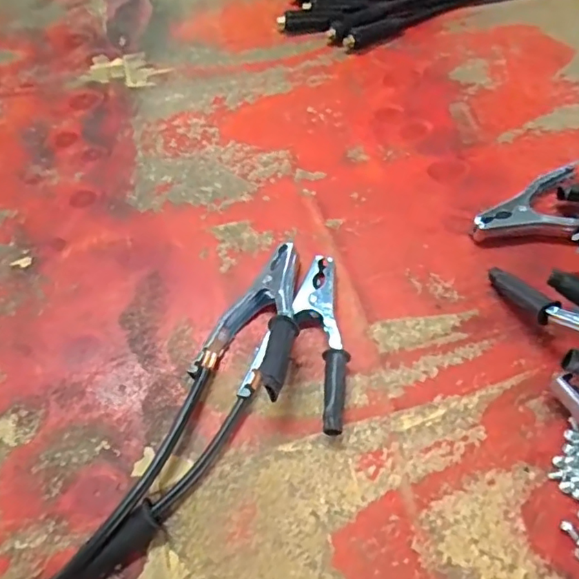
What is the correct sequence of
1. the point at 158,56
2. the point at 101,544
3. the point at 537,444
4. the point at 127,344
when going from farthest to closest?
the point at 158,56
the point at 127,344
the point at 537,444
the point at 101,544

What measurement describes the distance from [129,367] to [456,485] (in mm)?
260

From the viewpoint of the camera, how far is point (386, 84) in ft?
1.95

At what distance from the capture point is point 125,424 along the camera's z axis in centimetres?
40.3

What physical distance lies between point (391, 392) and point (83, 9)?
2.011ft

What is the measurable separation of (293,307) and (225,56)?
36.1 cm

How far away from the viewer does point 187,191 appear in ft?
1.71

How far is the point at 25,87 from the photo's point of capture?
1.984 ft

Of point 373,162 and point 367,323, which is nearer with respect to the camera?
point 367,323

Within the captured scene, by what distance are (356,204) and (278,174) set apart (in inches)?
3.31

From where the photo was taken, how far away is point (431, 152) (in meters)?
0.54

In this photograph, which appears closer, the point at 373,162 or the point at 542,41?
the point at 373,162

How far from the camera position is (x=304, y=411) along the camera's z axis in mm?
406

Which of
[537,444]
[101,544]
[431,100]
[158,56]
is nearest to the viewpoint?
[101,544]

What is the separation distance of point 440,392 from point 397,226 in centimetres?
16.2

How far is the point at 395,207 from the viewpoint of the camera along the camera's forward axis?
0.51 meters

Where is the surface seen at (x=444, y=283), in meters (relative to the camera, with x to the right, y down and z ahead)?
(0.133, -0.005, 0.461)

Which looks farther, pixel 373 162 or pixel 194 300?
pixel 373 162

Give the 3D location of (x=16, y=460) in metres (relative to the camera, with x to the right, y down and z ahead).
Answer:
(-0.199, 0.124, 0.390)

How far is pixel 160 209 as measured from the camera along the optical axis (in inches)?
20.09

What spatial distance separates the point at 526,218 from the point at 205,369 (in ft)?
1.01

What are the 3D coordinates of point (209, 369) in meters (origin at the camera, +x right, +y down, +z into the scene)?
(-0.062, 0.062, 0.413)

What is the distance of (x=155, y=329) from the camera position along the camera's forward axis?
0.44 metres
